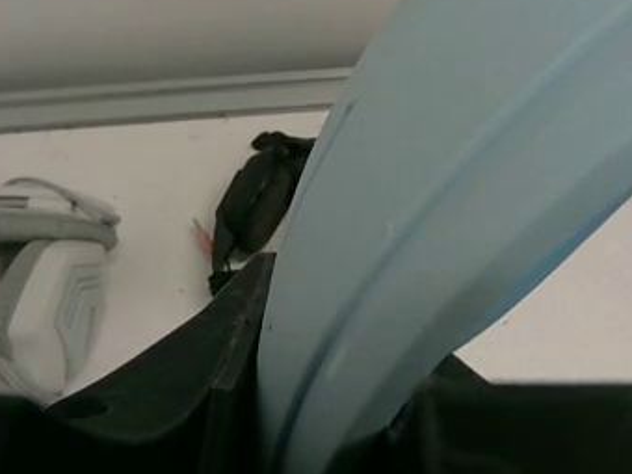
point [309, 97] camera depth - 702 mm
camera depth of point [160, 467] - 52 mm
measured depth of point [144, 404] - 76 mm
3D dist point [144, 404] to point [309, 97] - 644 mm
distance from camera to point [121, 283] - 619 mm
distance point [383, 58] to point [121, 283] - 560 mm
nearer of point [368, 326] and point [118, 223] - point [368, 326]
